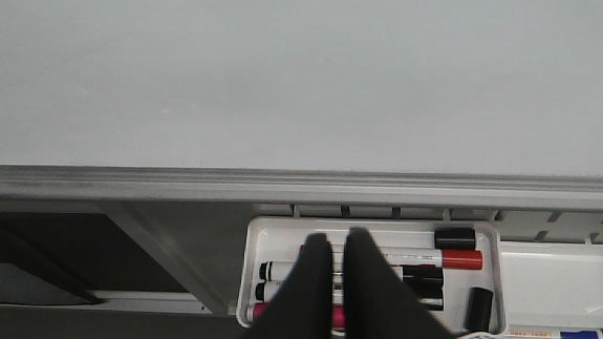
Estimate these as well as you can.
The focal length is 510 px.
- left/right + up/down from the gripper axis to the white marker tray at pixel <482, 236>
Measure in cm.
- Go 11.6 cm to the right and 15.2 cm down.
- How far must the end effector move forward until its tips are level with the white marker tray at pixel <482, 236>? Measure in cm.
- Close to 25.2 cm.
